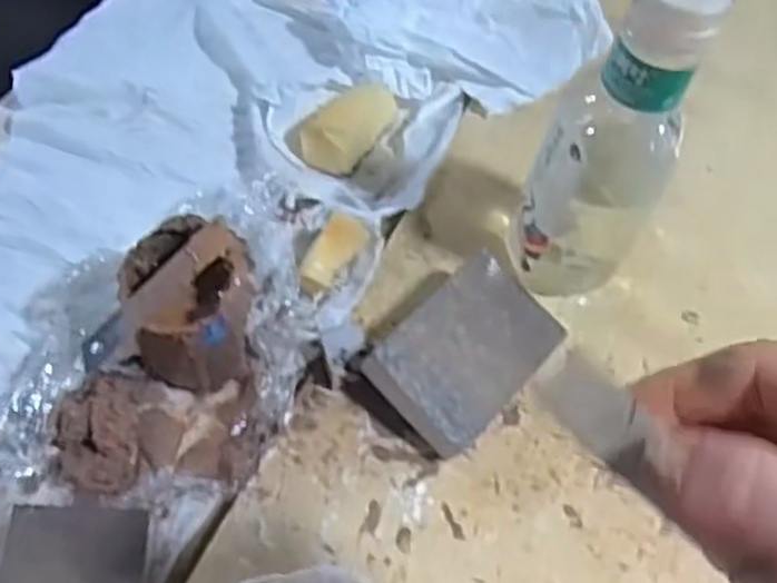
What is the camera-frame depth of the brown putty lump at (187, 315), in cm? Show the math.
Edge pixels: (195, 216), (195, 392)
Real size across the view ≈ 9.5 cm
Apparent size = 392 − 216 = 176 px
Focal length ≈ 880 px
Depth = focal length × real size / apparent size = 880 × 9.5 / 176 = 47.5 cm
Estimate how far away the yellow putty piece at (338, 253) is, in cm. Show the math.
Edge pixels: (356, 218), (308, 292)
Real size across the view ≈ 5.3 cm
Apparent size = √((356 − 308)² + (292 − 218)²) = 88 px
Depth = focal length × real size / apparent size = 880 × 5.3 / 88 = 53.0 cm
